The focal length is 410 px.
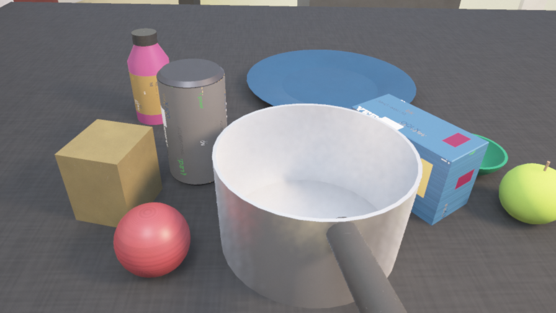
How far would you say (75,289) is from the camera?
13.24 inches

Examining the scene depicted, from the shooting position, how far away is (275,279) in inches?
12.44

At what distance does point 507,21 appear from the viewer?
3.346ft

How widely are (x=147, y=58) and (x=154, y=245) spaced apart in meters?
0.28

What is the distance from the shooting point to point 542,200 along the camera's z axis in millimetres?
382

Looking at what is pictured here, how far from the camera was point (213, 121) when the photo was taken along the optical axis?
0.41 m

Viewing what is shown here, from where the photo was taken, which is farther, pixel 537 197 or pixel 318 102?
pixel 318 102

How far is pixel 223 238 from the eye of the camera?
352 mm

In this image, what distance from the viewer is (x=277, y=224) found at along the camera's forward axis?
282 millimetres

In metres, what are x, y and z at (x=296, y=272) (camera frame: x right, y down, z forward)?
(0.013, 0.085, 0.304)

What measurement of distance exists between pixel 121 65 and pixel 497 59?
701 mm

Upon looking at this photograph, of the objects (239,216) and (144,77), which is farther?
(144,77)

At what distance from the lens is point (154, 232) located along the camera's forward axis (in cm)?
31.6

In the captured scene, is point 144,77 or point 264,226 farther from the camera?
point 144,77

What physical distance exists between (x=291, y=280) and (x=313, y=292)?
0.02 m

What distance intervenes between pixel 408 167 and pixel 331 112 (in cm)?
9.7

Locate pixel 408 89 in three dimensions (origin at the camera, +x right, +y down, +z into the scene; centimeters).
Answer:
(20.2, -10.4, 64.0)

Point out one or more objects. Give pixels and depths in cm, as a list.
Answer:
- plate [327,79]: 68.9 cm
- pot [318,184]: 45.3 cm
- ball [151,240]: 31.4 cm
- block [110,171]: 35.6 cm
